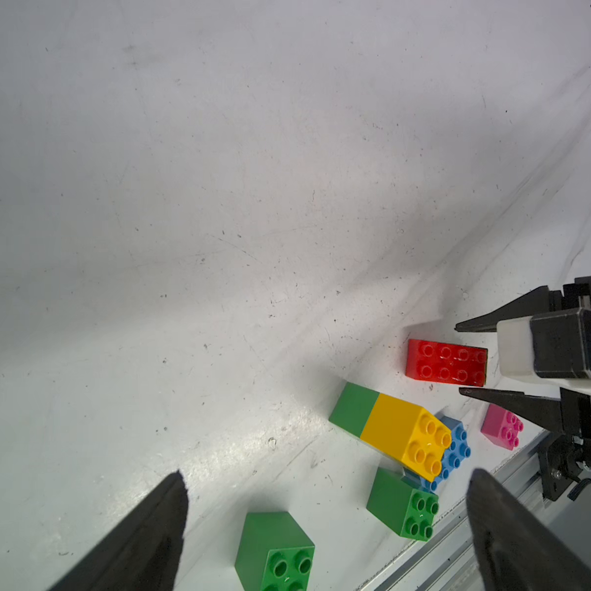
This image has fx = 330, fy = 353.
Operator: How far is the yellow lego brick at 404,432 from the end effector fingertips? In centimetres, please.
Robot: Roughly 11.3 cm
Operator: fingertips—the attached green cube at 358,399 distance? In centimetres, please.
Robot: Roughly 14.7 cm
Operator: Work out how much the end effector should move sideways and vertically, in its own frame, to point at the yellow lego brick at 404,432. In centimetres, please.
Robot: Right 5.3 cm, down 6.4 cm
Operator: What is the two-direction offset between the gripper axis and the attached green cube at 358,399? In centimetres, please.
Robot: Right 3.2 cm, down 8.0 cm
